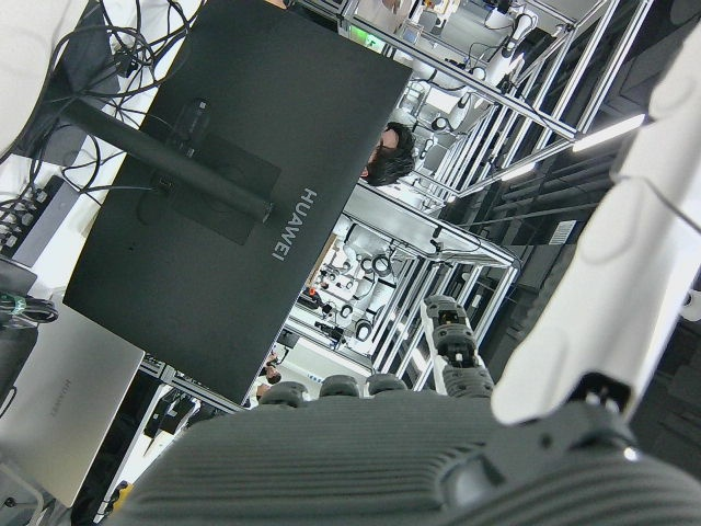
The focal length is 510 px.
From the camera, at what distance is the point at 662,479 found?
6.4 centimetres

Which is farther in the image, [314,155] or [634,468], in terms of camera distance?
[314,155]

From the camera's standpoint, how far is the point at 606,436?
6.8 cm

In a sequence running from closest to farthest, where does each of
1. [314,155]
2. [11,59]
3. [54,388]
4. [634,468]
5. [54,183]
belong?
1. [634,468]
2. [11,59]
3. [314,155]
4. [54,183]
5. [54,388]

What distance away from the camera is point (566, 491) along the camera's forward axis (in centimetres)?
6.5

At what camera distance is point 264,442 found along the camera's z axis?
8.8 cm

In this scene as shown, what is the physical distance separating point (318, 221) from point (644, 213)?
635 mm

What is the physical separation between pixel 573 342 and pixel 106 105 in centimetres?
84.7

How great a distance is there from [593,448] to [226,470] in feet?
0.18

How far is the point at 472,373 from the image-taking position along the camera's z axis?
0.17 m

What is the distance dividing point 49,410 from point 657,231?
1065 millimetres

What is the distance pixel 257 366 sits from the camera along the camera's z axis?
0.71 metres

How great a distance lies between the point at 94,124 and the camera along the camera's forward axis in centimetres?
62.3

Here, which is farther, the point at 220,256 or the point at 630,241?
the point at 220,256

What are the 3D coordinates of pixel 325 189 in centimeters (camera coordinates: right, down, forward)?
(-3.6, -10.7, 70.0)

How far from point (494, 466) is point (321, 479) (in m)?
0.03

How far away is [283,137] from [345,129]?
0.286 ft

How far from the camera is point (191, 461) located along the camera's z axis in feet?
0.27

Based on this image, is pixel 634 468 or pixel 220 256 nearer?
pixel 634 468

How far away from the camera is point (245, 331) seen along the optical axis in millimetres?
712

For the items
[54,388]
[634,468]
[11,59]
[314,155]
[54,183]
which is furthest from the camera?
[54,388]

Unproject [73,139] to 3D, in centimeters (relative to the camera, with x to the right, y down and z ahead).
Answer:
(-41.1, -18.8, 74.9)

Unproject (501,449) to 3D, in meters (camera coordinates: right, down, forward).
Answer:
(0.022, 0.027, 0.076)
